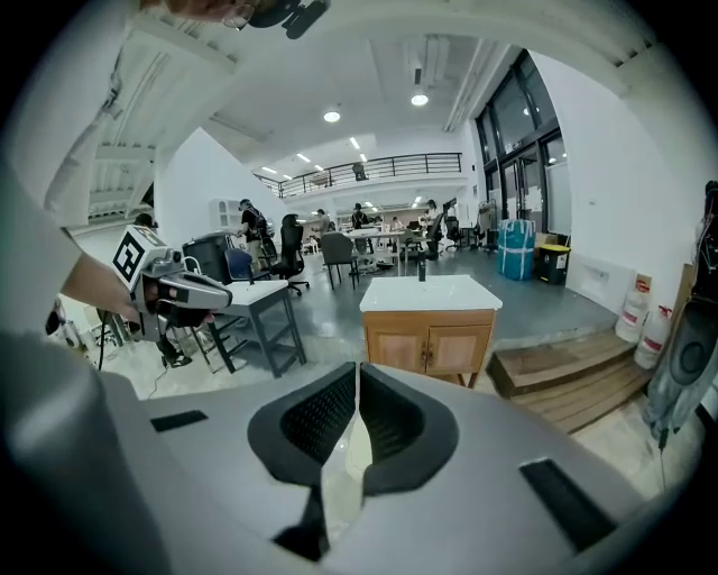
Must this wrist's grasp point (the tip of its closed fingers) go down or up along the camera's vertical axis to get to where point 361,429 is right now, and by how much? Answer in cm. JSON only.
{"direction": "down", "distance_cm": 51.6}

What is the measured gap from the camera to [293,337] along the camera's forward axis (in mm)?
1348

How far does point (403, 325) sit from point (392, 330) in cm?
5.7

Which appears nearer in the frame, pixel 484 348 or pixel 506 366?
pixel 484 348

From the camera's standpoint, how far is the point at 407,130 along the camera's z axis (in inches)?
190.85

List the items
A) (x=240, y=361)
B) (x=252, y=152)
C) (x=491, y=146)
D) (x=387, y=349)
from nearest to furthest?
(x=387, y=349) → (x=240, y=361) → (x=491, y=146) → (x=252, y=152)

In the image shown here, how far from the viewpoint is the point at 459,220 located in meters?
5.67

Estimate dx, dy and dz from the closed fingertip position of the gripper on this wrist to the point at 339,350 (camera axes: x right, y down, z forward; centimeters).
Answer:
(-17.2, 50.3, 123.7)

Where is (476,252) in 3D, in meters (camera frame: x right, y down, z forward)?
(3.291, -0.902, 4.285)

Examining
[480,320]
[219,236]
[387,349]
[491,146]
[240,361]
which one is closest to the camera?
[480,320]

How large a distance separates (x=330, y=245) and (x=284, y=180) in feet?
20.03

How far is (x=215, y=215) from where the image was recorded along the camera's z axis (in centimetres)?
269.2

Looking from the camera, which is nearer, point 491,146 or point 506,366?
point 506,366

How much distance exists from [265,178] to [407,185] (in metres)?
5.69

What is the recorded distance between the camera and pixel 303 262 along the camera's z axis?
8.249 ft

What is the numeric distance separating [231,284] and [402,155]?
668.5cm

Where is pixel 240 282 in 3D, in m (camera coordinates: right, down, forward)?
(-1.138, -0.011, 1.413)

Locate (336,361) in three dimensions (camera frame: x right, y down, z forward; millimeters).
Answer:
(-217, 672, 1393)

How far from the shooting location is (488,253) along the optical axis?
13.214ft

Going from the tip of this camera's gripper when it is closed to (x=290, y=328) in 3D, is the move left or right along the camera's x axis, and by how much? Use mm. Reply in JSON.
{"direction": "left", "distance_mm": 562}

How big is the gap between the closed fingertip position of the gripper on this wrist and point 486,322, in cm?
74.3

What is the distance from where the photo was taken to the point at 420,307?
0.68m

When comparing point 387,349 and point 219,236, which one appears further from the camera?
point 219,236

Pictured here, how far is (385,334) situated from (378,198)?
628.1cm

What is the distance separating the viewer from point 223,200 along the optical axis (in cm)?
280.3

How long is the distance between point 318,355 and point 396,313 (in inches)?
41.09

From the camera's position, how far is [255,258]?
2.43 m
